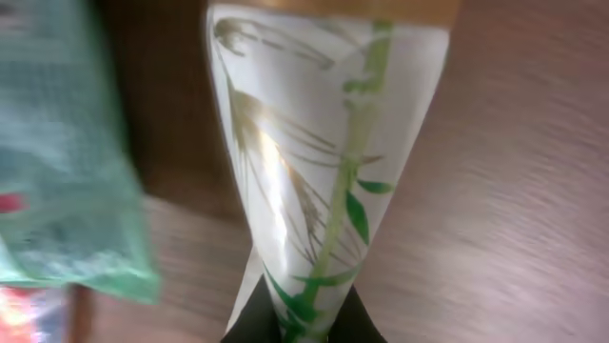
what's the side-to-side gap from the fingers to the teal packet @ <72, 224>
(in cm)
Looks like 7.3 cm left.
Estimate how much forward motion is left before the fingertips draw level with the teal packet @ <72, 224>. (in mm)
9 mm from the fingertips.
